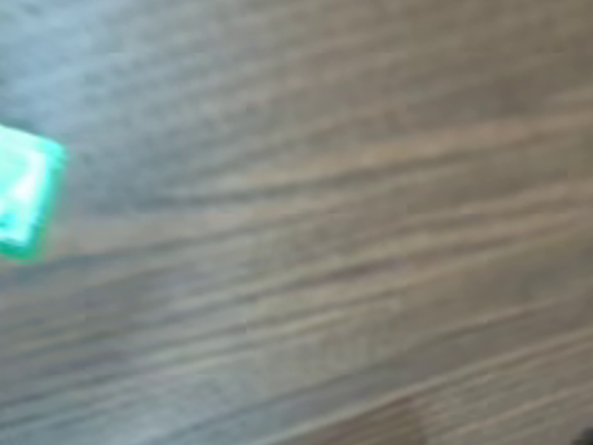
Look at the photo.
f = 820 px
The distance between the lens and the surface at (463, 411) is 29.6 cm.
The direct distance between the surface at (395, 328) and the surface at (272, 11) works out to 11.2 cm.
Comparing how far the surface at (536, 290) and the surface at (272, 11) are from the camera, the nearer is the surface at (272, 11).
The Euclidean distance from the surface at (463, 411) to the surface at (312, 101) measures 12.4 cm.
In the real scene, the surface at (536, 290) and the surface at (370, 270) are separated by 7.1 cm, point to point.
The surface at (348, 187) appears at a camera distance of 26.4 cm.
The surface at (312, 101) appears at a camera distance of 25.4 cm.
